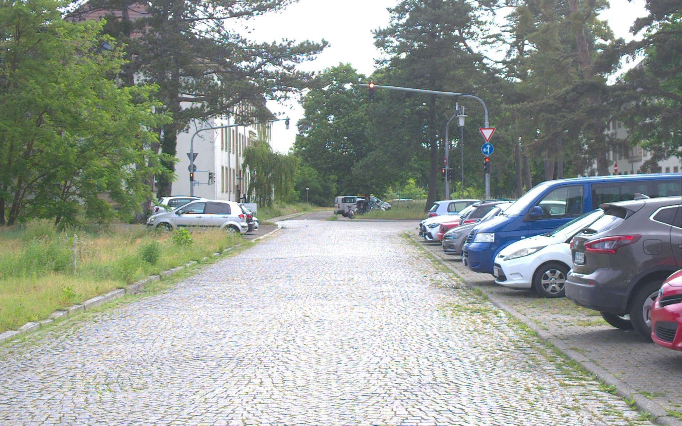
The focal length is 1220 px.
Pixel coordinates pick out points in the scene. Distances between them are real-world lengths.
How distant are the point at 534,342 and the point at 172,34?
162 feet

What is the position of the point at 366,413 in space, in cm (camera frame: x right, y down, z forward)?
(20, 147, 879)

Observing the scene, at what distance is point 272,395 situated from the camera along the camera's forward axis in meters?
9.73

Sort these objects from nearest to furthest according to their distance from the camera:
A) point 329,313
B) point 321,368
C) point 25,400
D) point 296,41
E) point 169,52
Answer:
1. point 25,400
2. point 321,368
3. point 329,313
4. point 169,52
5. point 296,41

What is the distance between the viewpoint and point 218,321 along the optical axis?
601 inches

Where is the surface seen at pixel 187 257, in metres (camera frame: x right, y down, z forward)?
(-3.57, 1.15, 28.64)

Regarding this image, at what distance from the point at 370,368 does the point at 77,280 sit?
10.8 meters

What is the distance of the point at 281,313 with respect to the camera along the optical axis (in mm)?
16293

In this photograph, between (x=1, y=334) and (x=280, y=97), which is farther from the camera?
(x=280, y=97)

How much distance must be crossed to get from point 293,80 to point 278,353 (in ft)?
175

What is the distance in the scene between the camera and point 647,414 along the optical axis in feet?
30.0

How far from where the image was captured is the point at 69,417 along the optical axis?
8.68 meters

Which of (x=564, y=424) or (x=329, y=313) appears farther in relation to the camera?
(x=329, y=313)

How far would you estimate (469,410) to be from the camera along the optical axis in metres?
8.90

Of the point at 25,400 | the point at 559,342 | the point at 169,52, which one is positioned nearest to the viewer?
the point at 25,400

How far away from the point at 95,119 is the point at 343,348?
32.1 metres

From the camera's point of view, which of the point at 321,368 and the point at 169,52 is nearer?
the point at 321,368

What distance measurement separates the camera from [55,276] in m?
20.8

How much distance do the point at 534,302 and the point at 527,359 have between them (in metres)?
6.55

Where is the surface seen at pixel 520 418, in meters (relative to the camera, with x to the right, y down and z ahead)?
(1.31, 1.50, 8.74)

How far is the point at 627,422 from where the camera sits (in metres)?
8.85

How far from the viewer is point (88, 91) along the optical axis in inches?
1743

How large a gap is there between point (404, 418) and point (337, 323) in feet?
21.2
